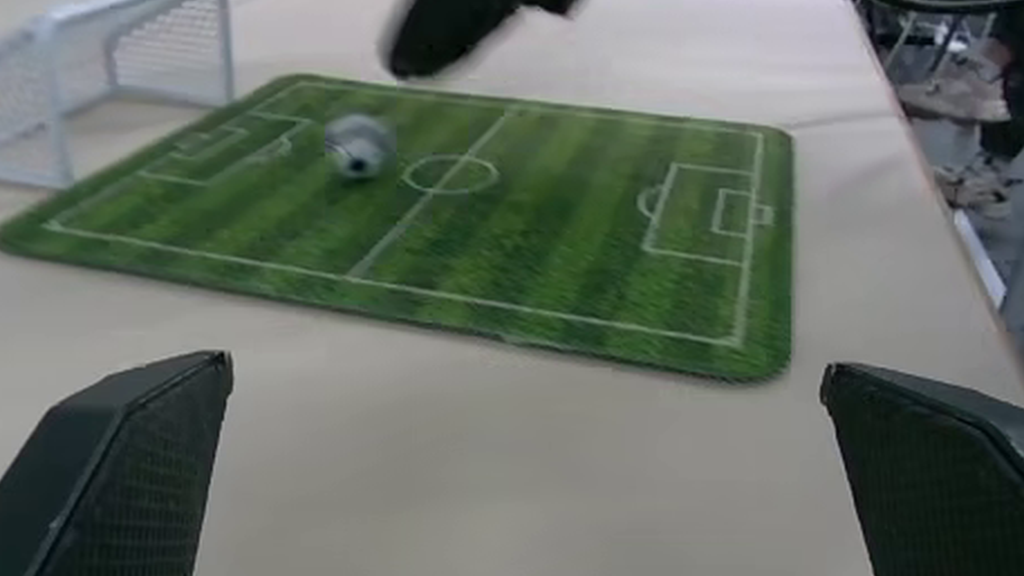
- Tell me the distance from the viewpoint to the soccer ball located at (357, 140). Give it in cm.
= 31.1
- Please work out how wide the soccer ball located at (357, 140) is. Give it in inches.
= 0.9
